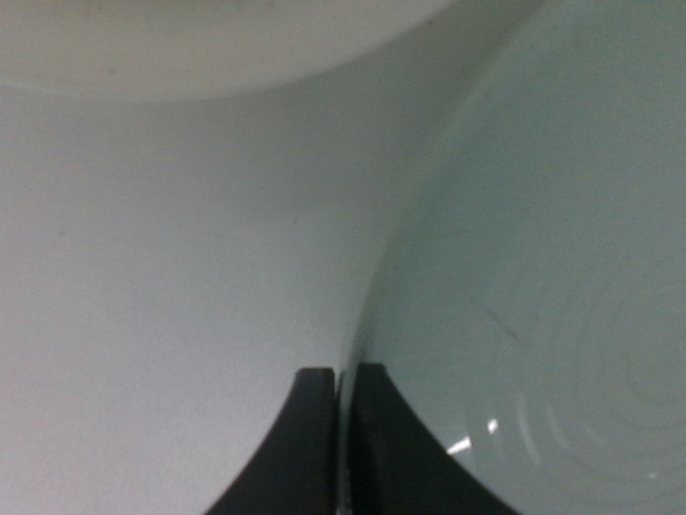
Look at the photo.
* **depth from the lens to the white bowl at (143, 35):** 132mm
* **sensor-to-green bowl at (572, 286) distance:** 133mm
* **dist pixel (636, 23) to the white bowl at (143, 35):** 94mm
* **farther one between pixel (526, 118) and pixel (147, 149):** pixel (147, 149)
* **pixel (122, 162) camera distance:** 145mm
